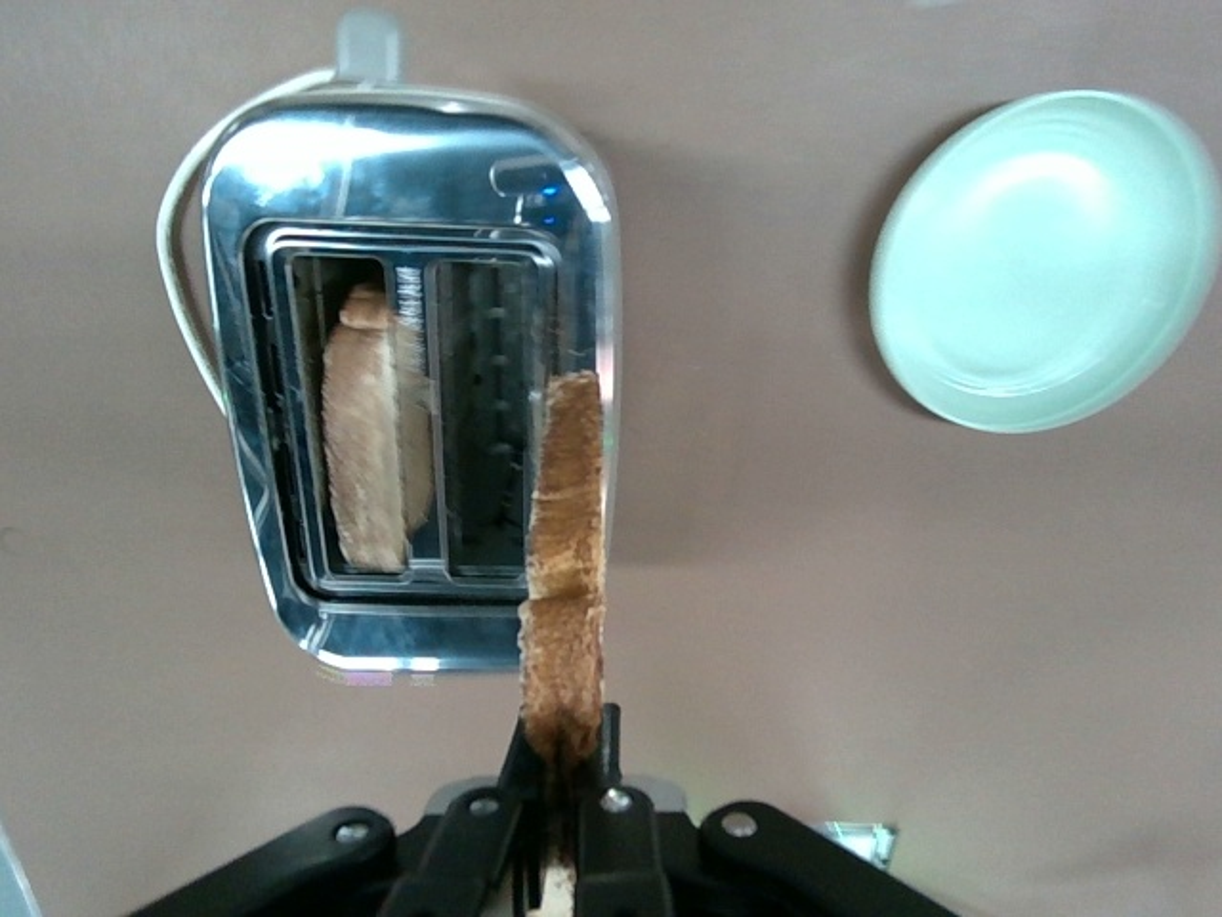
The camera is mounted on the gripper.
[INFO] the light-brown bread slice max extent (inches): 3
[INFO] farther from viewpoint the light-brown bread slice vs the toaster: toaster
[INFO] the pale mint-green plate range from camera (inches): 18
